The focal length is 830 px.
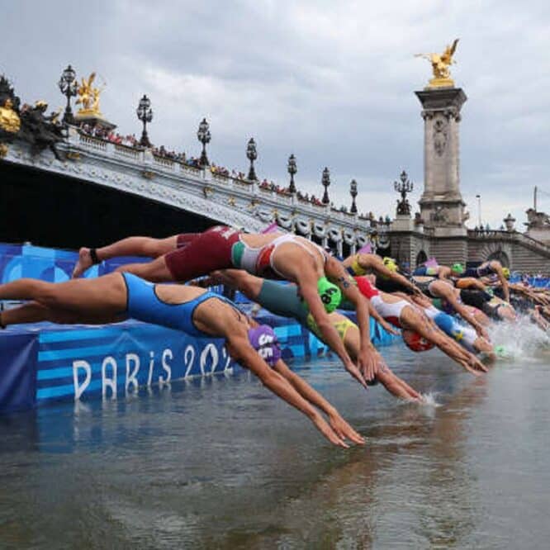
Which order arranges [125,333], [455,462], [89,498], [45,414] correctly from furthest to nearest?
[125,333], [45,414], [455,462], [89,498]

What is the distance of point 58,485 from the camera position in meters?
5.73

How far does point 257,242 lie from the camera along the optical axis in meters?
7.73

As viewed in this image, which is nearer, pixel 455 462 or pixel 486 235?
pixel 455 462

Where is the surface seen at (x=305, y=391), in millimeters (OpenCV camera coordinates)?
(254, 979, 6961)

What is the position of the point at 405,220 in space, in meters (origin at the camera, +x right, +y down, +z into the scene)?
(11.41, -4.74, 72.38)

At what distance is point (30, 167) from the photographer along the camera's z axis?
3931cm

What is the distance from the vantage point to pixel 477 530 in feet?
15.3

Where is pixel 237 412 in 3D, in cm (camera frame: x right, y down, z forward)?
(-42, 155, 927)

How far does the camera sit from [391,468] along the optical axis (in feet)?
20.4

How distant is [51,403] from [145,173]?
37431mm

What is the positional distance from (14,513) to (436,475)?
116 inches

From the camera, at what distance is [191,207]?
49.3 m

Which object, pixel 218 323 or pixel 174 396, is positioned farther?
pixel 174 396

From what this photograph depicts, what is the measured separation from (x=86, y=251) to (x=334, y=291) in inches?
106

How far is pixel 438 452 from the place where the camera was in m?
6.86

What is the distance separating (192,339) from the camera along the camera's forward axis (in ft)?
43.4

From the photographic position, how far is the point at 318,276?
24.6 feet

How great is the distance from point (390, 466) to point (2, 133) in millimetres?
33903

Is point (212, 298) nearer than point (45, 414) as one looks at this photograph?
Yes

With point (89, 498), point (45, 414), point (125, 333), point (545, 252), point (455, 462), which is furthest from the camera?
point (545, 252)

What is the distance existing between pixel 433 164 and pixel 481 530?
72.4 m

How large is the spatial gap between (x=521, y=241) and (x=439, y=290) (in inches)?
2456
